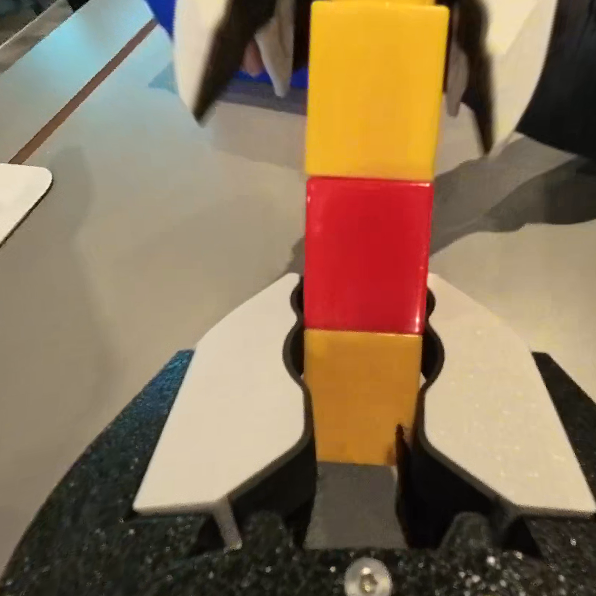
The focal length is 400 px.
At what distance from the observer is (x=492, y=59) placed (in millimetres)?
90

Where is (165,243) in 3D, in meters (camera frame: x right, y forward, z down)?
(-0.105, 0.360, -0.045)

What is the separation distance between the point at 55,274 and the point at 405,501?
0.33 metres

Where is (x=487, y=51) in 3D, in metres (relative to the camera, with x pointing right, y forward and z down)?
(0.046, 0.091, -0.059)

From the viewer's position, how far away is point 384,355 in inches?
3.88

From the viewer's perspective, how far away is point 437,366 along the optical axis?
0.09 meters

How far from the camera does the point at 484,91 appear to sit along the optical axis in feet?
0.30

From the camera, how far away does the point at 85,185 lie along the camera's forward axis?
43.3 centimetres

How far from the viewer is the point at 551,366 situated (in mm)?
80

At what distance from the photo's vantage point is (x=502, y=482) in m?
0.06

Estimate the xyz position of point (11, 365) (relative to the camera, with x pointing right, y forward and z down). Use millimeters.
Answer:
(-203, 331, 51)

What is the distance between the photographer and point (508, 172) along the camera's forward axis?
0.30m

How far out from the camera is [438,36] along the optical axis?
8.6 cm

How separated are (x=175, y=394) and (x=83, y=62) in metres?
0.65
